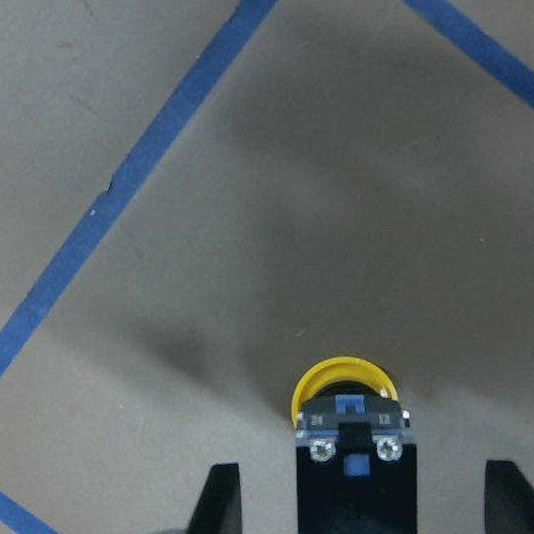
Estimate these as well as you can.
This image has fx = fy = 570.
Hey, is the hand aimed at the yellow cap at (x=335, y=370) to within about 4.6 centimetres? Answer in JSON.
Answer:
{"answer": true}
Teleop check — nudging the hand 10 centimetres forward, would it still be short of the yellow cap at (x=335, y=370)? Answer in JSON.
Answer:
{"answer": false}
